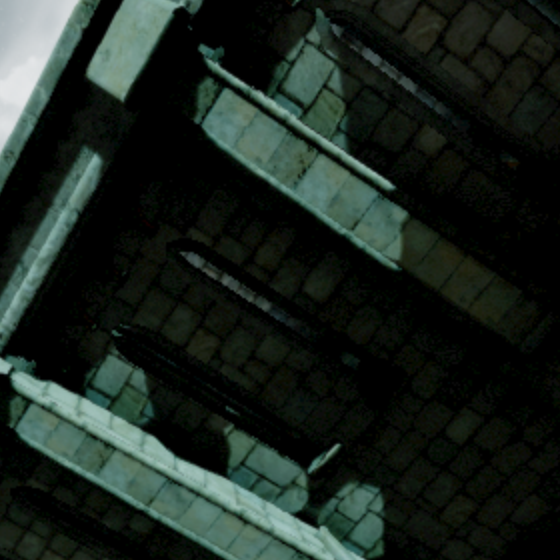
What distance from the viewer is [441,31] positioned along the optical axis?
19.9ft

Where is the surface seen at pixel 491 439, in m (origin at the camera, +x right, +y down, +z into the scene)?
(2.08, 1.66, 6.88)

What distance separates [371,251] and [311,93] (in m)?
1.44

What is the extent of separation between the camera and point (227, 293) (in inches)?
245

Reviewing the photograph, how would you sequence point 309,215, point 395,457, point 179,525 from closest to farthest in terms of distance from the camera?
1. point 309,215
2. point 179,525
3. point 395,457

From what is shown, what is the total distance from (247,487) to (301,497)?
1.94ft

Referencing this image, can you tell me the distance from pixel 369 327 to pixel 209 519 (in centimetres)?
246

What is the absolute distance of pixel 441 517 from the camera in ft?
22.9

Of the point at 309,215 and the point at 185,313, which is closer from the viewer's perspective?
the point at 309,215

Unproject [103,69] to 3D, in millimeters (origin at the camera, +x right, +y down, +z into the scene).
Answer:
(-1406, -1620, 5166)

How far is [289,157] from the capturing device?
18.3 feet

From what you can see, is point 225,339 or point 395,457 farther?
point 395,457

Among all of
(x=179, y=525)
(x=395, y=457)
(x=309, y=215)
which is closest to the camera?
(x=309, y=215)

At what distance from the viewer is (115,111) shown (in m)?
5.49

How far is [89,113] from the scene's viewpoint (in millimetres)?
5459

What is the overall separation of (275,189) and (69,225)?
5.90ft

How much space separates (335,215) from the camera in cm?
573

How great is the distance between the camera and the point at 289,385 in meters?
6.48

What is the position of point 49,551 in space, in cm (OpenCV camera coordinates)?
(-254, 302, 644)

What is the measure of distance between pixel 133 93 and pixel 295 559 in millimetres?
4664

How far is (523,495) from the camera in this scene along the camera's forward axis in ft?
23.0

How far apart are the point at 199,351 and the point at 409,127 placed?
2684 millimetres
